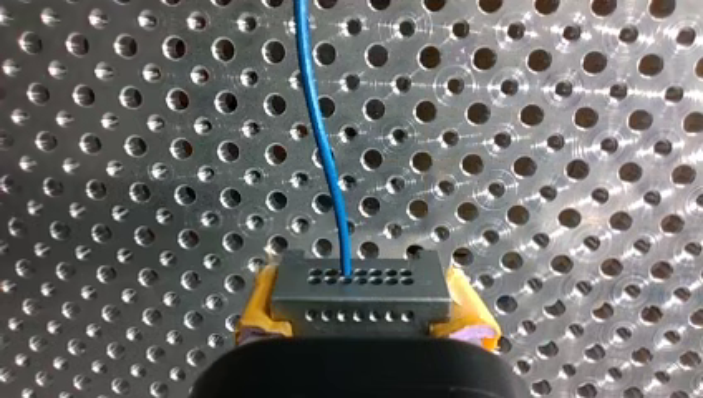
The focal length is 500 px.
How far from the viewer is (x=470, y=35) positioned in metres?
0.187

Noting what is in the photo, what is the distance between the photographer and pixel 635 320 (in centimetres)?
21.4

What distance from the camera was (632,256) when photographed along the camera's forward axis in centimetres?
20.6

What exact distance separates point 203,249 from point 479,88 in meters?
0.136

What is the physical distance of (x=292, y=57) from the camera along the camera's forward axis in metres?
0.195

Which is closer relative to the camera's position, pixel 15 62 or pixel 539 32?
pixel 539 32

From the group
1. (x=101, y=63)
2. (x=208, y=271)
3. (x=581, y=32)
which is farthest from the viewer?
(x=208, y=271)

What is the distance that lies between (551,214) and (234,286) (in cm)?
14.2

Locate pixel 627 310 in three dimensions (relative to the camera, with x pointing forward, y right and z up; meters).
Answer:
(0.213, 0.116, -0.042)

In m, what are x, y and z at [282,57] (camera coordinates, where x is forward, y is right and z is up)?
(0.200, -0.028, 0.062)

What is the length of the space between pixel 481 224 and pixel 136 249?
15.3cm

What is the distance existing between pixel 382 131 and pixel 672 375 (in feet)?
0.546

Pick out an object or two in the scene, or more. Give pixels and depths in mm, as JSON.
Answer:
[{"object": "grey connector", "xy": [360, 291], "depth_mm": 116}]

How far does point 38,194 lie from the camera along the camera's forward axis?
224mm

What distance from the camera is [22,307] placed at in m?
0.242

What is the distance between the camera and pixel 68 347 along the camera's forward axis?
0.810 ft

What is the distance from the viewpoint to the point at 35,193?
0.224 metres

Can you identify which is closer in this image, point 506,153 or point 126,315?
point 506,153
